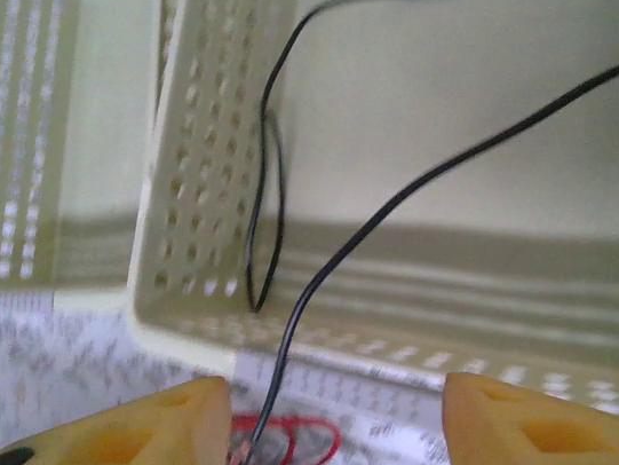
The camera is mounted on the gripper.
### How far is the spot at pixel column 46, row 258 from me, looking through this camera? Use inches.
14.4

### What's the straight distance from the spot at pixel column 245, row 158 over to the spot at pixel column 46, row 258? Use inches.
8.6

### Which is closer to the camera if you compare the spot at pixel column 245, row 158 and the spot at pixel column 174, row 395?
spot at pixel column 174, row 395

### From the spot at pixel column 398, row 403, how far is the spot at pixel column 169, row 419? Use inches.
3.2

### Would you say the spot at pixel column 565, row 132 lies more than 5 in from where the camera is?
yes

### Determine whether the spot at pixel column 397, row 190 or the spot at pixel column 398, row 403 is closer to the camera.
spot at pixel column 398, row 403

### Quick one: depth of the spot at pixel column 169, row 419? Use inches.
2.9

